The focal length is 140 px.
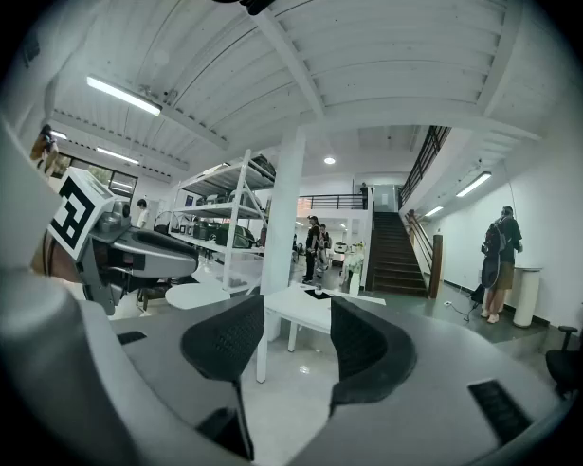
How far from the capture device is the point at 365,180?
617.0cm

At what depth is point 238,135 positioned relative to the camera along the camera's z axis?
225.8 centimetres

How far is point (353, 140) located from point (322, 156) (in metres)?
1.659

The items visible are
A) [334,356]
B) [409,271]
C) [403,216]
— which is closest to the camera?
[334,356]

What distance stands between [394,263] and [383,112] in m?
3.287

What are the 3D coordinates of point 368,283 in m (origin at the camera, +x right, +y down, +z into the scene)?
(1.606, 1.082, 2.720)

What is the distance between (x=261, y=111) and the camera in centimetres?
167.8

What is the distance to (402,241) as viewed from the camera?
3701mm

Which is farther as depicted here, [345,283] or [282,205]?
[345,283]

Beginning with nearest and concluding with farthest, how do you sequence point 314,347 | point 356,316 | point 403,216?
point 356,316, point 314,347, point 403,216

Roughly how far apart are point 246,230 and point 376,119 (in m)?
1.981

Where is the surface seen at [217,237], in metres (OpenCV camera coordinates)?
(-0.816, 0.051, 1.496)

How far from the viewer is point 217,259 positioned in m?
1.508

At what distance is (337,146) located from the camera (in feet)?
17.535

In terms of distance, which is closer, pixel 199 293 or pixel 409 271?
pixel 199 293

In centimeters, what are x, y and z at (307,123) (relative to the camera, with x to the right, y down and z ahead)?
(19.9, -142.2, 157.9)

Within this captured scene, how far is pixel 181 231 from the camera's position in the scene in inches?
92.57

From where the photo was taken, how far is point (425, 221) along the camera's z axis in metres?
3.715

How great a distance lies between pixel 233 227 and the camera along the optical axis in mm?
1271

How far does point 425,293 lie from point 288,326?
2.792 meters

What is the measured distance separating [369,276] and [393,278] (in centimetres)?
71.6

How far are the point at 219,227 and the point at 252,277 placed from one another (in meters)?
0.674

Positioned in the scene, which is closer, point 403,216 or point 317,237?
point 317,237
